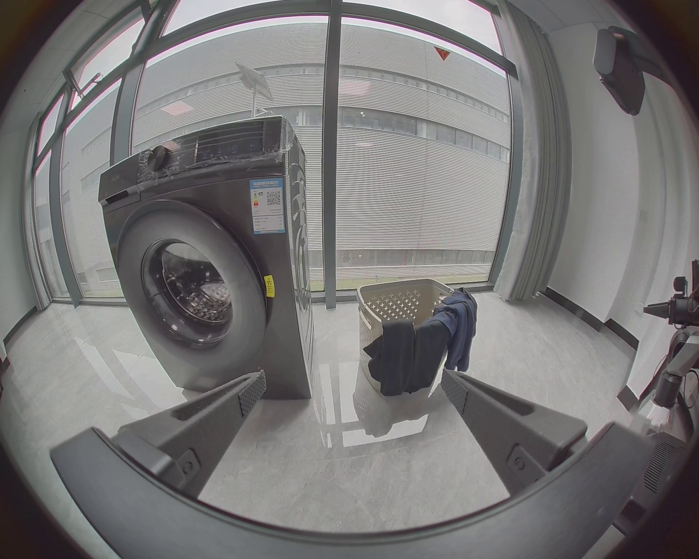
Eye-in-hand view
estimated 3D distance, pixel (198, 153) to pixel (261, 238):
0.23 meters.
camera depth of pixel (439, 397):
0.62 meters.
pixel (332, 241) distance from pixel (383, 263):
0.44 meters.
